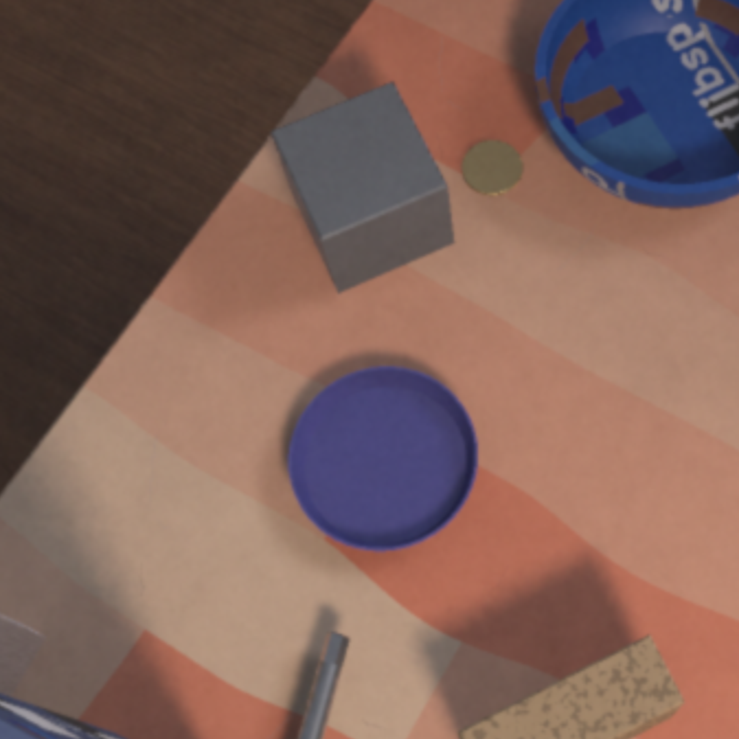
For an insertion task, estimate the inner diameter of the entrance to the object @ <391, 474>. ~66 mm
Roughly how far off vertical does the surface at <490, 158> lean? ~90°
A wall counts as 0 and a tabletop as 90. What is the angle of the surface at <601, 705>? ~90°
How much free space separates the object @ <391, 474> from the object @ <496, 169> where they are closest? ~83 mm
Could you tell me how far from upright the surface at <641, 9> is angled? ~32°
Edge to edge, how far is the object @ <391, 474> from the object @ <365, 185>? ~37 mm
